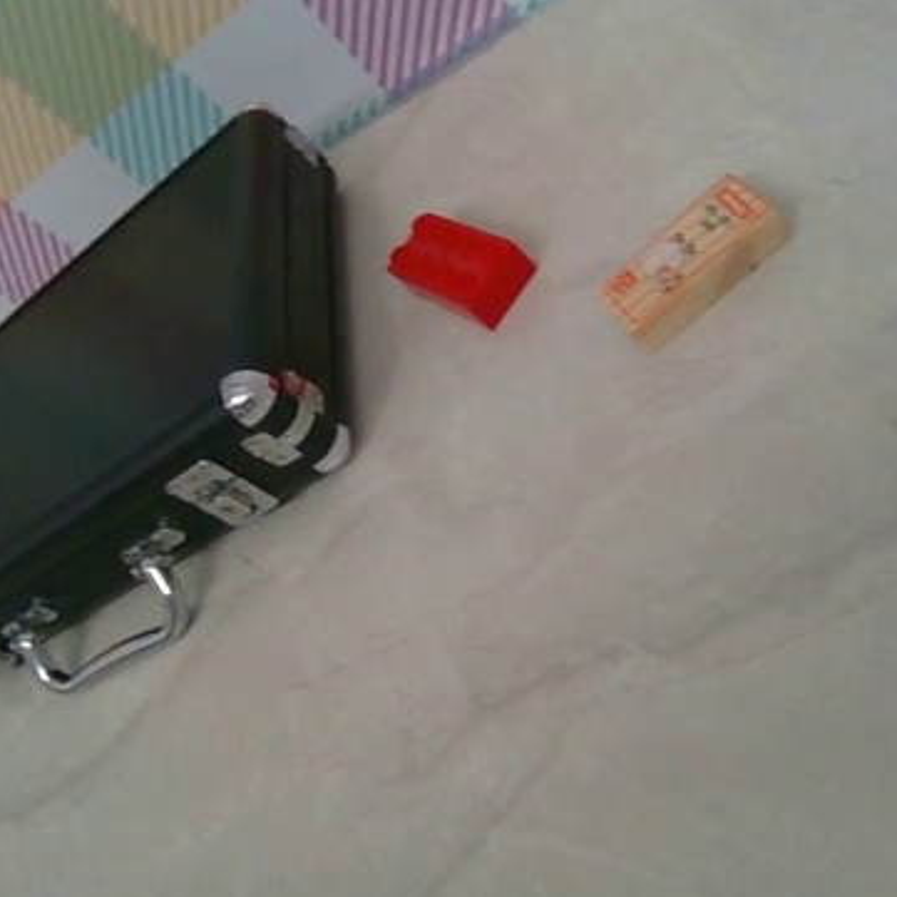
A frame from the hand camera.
If the red block at (465, 269) is tapped gently on its right side as the camera sees it, so it shifts a bit, are the small tan block at (696, 259) and the red block at (465, 269) further apart or closer together afterwards?
A: closer together B: further apart
Answer: B: further apart
If this photo were flipped top-to-bottom, which side of the small tan block at (696, 259) would the red block at (465, 269) be on: right or left?
A: left B: right
Answer: A: left
If the robot shifts sideways to the camera's right, does it go away from or toward the black case at (105, 513)?
A: away from B: toward
Answer: A: away from
Would the black case at (105, 513) get closer to the centre if the camera's view shifted right?
A: no B: yes
Answer: A: no
